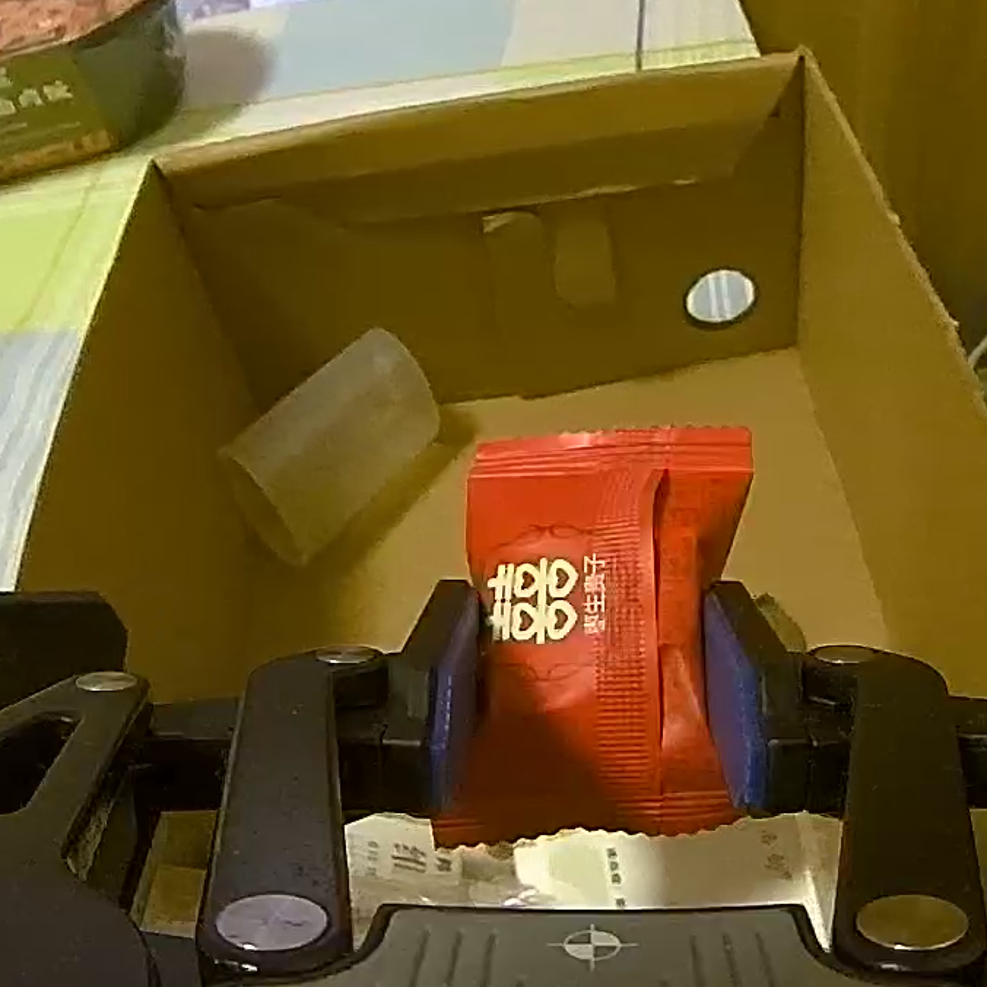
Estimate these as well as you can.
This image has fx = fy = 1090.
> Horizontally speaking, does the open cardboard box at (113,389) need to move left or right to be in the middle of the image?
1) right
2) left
1)
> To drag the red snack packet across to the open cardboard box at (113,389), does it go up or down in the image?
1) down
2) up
2)
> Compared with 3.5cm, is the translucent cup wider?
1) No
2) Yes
2)
